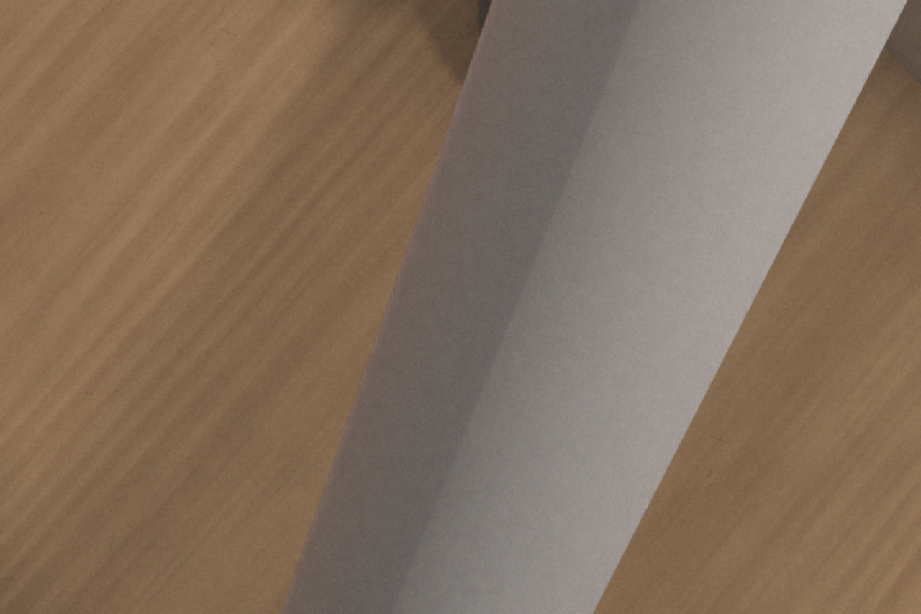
How far is the spot at pixel (582, 147) away from the spot at pixel (483, 20)? Measure in centimeters. Tell me briefly. Around 32.2 cm.
Which one's nearer, the spot at pixel (450, 272) or the spot at pixel (912, 4)? Answer in a sentence. Pretty sure it's the spot at pixel (450, 272).
In this picture, how far from the camera is the spot at pixel (582, 147)? Measure in centimeters. Answer in a sentence. I'd say 27.3 cm.
For this image, determine the depth of the spot at pixel (483, 20). Measure in centimeters. Tell me briefly. Close to 58.8 cm.
What depth does the camera see the spot at pixel (914, 72) at? Measure in centimeters. Tell me briefly. Around 61.4 cm.
what is distance of the spot at pixel (397, 482) to the camera
Measure in centimeters. Tell me briefly. Depth: 32.8 cm.
From the camera, how far is the spot at pixel (107, 569)? Measure in centimeters. Tell me briefly. Close to 58.6 cm.
How far apart are the spot at pixel (397, 482) and the spot at pixel (107, 569) in real space, point to point? Measure in centimeters. Answer in a sentence. It comes to 28.3 cm.
